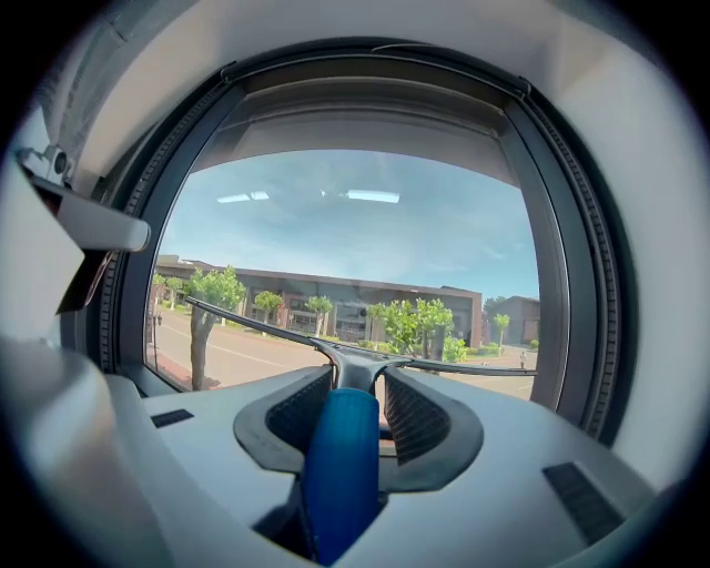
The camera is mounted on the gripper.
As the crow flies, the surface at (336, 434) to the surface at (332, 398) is 20 millimetres.
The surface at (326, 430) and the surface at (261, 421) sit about 39 millimetres from each other.
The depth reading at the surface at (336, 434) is 63 millimetres.
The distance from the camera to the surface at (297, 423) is 63 millimetres.
